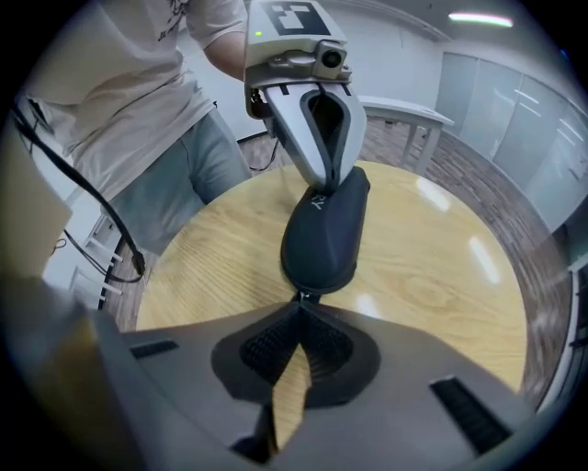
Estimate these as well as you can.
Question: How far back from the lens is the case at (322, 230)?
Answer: ~0.110 m

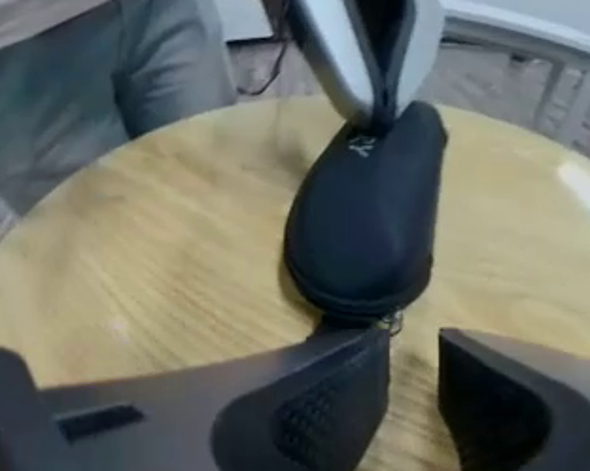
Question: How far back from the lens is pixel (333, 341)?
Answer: ~0.101 m

